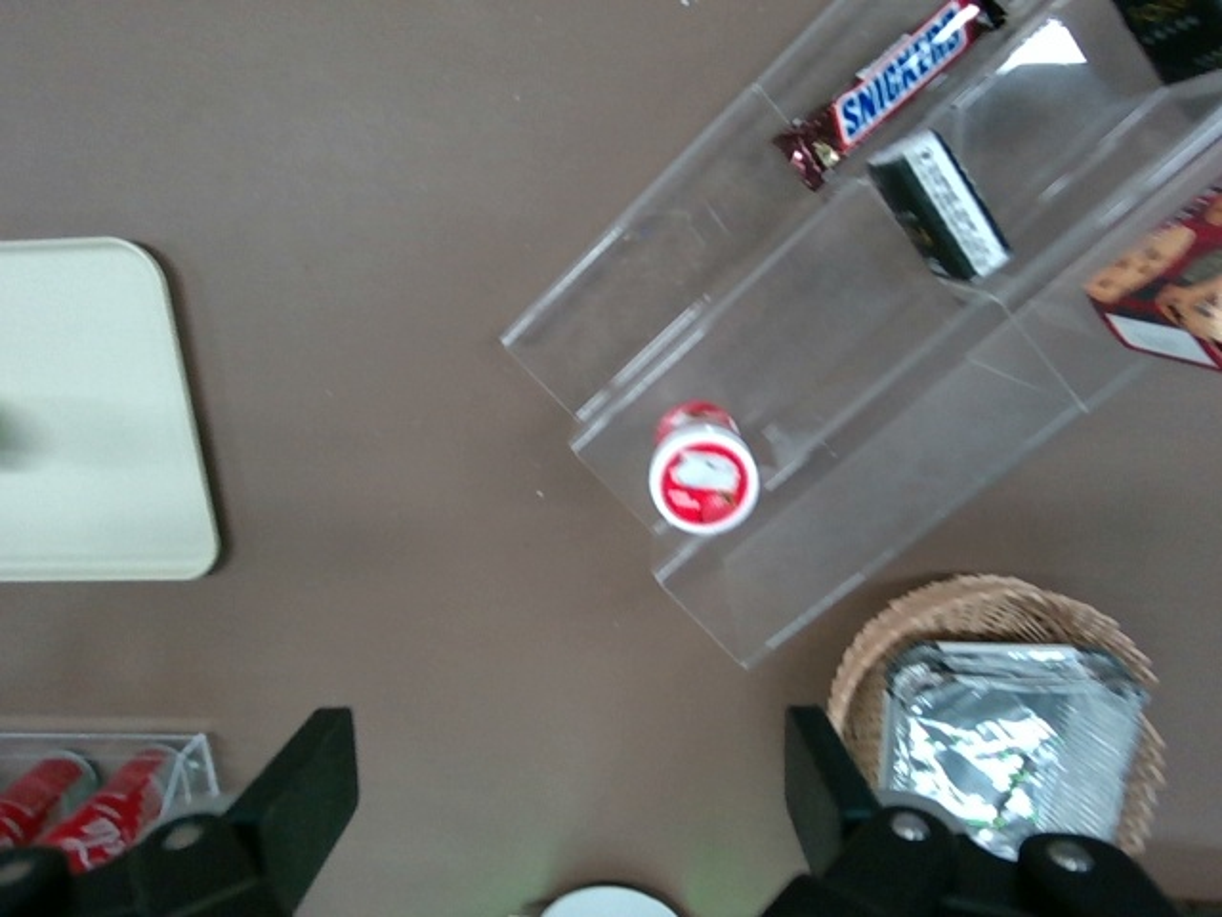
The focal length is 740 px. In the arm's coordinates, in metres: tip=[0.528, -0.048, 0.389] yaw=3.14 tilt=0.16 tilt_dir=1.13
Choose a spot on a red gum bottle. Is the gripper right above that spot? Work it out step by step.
Red gum bottle: pixel (703, 469)
Where the gripper would land: (644, 388)
Error right in the picture ≈ 0.036 m
Error up in the picture ≈ -0.013 m
Picture right, in the arm's axes = (cos(yaw), sin(yaw)) = (cos(3.14), sin(3.14)) = (-1.000, 0.002)
Picture up, in the arm's axes = (-sin(yaw), cos(yaw)) = (-0.002, -1.000)
Move = error right × picture right + error up × picture up = 0.036 × (-1.000, 0.002) + (-0.013) × (-0.002, -1.000) = (-0.036, 0.013) m
Target = tip + move = (0.528, -0.048) + (-0.036, 0.013) = (0.492, -0.035) m
Length of the move = √((-0.036)² + 0.013²) = 0.038 m
Lined up (within 0.02 m)? 0.038 ≥ 0.02, so no
